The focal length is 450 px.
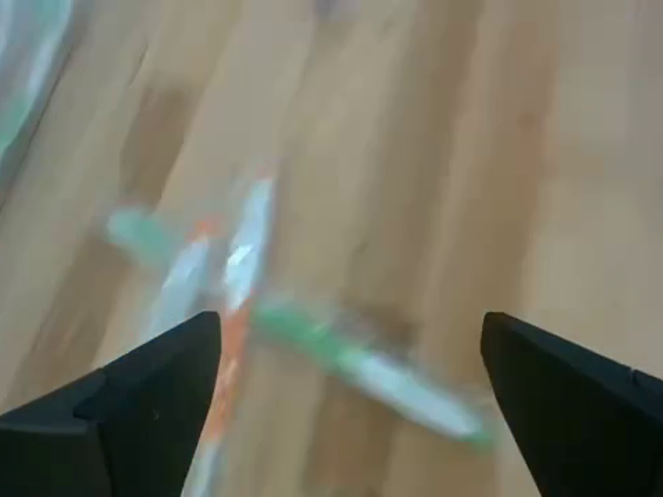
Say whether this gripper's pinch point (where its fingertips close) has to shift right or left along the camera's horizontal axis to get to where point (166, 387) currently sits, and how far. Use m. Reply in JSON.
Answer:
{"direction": "left", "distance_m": 0.034}

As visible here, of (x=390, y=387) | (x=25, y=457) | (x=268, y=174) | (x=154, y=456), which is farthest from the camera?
(x=268, y=174)

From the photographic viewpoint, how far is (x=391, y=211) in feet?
0.708

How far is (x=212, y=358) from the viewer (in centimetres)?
9.6

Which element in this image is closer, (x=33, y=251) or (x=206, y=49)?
(x=33, y=251)

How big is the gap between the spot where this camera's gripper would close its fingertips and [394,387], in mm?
93

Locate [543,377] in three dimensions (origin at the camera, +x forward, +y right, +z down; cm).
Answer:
(8.4, 3.9, 2.4)

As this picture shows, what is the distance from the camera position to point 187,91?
0.229m

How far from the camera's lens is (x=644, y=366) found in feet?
0.659

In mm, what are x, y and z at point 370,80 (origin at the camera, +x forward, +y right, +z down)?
(237, 21, -89)

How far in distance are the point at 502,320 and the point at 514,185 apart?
0.142 metres

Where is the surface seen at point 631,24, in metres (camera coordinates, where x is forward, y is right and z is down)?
(0.258, 0.171, -0.128)

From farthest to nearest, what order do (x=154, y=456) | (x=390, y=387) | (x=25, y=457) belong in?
(x=390, y=387)
(x=154, y=456)
(x=25, y=457)

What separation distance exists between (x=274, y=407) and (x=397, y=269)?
8.2 cm

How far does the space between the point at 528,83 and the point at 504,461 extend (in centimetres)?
18.9

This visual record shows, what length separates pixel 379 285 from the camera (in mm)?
205

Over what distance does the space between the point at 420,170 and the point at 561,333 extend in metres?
0.099

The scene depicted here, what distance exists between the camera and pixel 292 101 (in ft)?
0.757

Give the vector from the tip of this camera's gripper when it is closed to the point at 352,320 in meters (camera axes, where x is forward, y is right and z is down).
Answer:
(0.090, 0.002, 0.012)

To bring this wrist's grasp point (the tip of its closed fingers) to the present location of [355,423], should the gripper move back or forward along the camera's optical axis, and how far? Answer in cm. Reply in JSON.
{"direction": "forward", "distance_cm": 7.7}

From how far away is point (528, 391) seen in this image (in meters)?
0.088

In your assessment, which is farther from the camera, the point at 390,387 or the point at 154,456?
the point at 390,387

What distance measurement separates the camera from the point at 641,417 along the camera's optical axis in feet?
0.205

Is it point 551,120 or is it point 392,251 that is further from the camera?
point 551,120

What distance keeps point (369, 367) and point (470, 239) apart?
7.7 cm

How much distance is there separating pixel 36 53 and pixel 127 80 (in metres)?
0.045

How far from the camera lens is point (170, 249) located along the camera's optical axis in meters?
0.204
